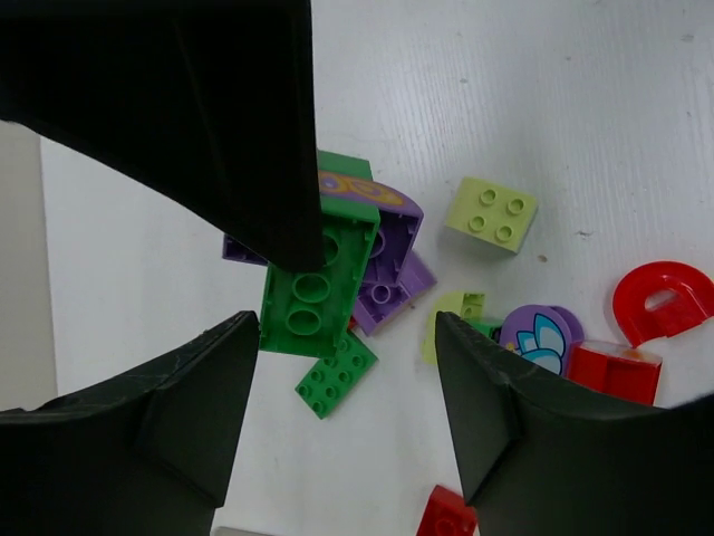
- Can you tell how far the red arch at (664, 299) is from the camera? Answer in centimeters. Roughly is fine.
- 23 cm
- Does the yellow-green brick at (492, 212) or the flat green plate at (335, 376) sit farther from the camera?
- The flat green plate
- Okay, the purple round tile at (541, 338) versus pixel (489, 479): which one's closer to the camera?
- Pixel (489, 479)
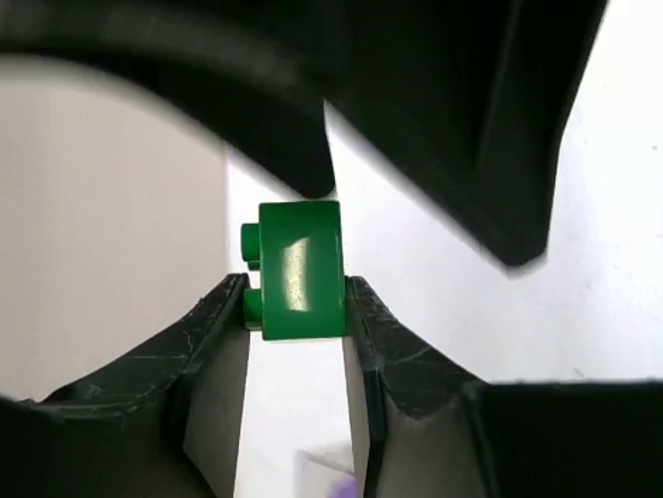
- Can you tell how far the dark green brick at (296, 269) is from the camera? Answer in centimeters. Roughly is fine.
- 13 cm
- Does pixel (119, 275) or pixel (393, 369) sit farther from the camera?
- Pixel (119, 275)
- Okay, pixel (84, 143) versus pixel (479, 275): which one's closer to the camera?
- Pixel (479, 275)
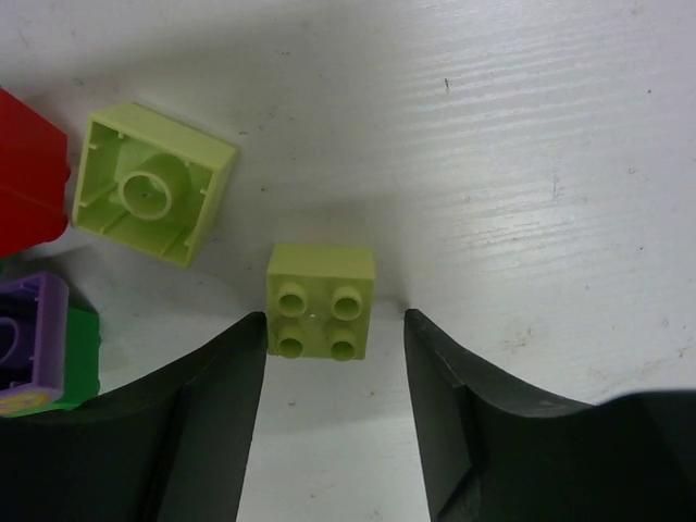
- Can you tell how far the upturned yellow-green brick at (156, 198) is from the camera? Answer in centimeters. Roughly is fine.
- 11 cm
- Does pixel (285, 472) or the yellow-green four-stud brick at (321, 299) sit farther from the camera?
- Pixel (285, 472)
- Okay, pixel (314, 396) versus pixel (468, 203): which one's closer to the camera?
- Pixel (468, 203)
